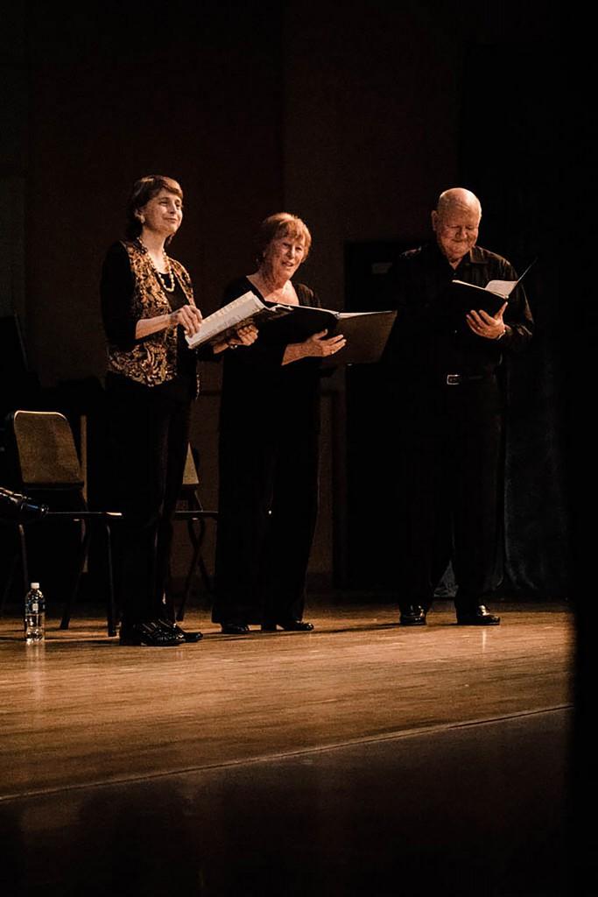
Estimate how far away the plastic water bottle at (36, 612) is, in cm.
906.3
